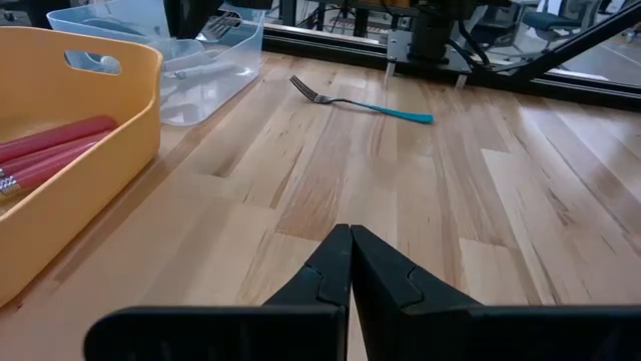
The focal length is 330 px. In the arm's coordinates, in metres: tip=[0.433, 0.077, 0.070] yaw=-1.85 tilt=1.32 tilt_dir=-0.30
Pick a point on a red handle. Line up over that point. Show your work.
Red handle: pixel (21, 146)
Where the gripper would land: (327, 360)
Gap right in the picture ~ -0.214 m
Gap up in the picture ~ 0.114 m
Picture right, in the arm's axes = (cos(yaw), sin(yaw)) = (cos(-1.85), sin(-1.85)) = (-0.276, -0.961)
Picture up, in the arm's axes = (-sin(yaw), cos(yaw)) = (0.961, -0.276)
Move = gap right * picture right + gap up * picture up = -0.214 * (-0.276, -0.961) + 0.114 * (0.961, -0.276) = (0.169, 0.174) m
New position = tip + move = (0.433, 0.077) + (0.169, 0.174) = (0.602, 0.251) m
Length of the move = sqrt(0.169**2 + 0.174**2) = 0.243 m
Lined up before the move (within 0.02 m)? 0.243 >= 0.02, so no
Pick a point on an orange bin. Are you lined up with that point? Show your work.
Orange bin: pixel (54, 94)
Where the gripper would land: (327, 360)
Gap right in the picture ~ -0.233 m
Gap up in the picture ~ 0.182 m
Picture right, in the arm's axes = (cos(yaw), sin(yaw)) = (cos(-1.85), sin(-1.85)) = (-0.276, -0.961)
Picture up, in the arm's axes = (-sin(yaw), cos(yaw)) = (0.961, -0.276)
Move = gap right * picture right + gap up * picture up = -0.233 * (-0.276, -0.961) + 0.182 * (0.961, -0.276) = (0.239, 0.174) m
New position = tip + move = (0.433, 0.077) + (0.239, 0.174) = (0.672, 0.251) m
Length of the move = sqrt(0.239**2 + 0.174**2) = 0.296 m
Lined up (within 0.02 m)? 0.296 >= 0.02, so no
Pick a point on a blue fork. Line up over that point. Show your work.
Blue fork: pixel (422, 118)
Where the gripper would land: (327, 360)
Gap right in the picture ~ 0.109 m
Gap up in the picture ~ 0.272 m
Picture right, in the arm's axes = (cos(yaw), sin(yaw)) = (cos(-1.85), sin(-1.85)) = (-0.276, -0.961)
Picture up, in the arm's axes = (-sin(yaw), cos(yaw)) = (0.961, -0.276)
Move = gap right * picture right + gap up * picture up = 0.109 * (-0.276, -0.961) + 0.272 * (0.961, -0.276) = (0.231, -0.180) m
New position = tip + move = (0.433, 0.077) + (0.231, -0.180) = (0.664, -0.103) m
Length of the move = sqrt(0.231**2 + (-0.180)**2) = 0.293 m
Lined up before the move (within 0.02 m)? 0.293 >= 0.02, so no
